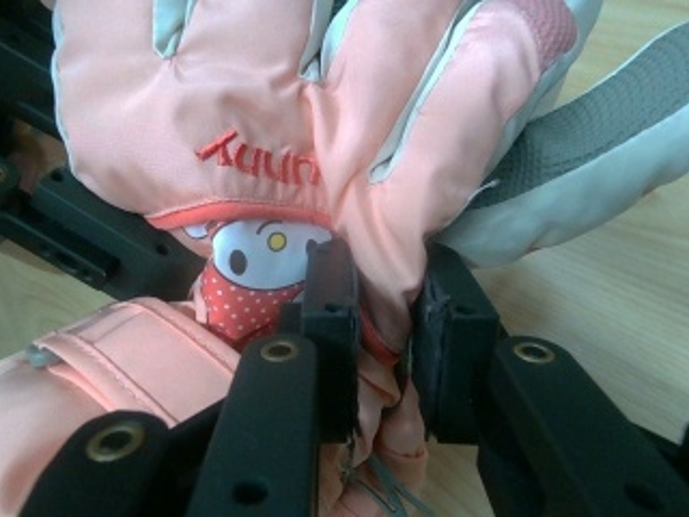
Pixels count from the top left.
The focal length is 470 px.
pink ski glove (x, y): 233,119
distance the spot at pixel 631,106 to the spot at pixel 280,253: 2.9 inches
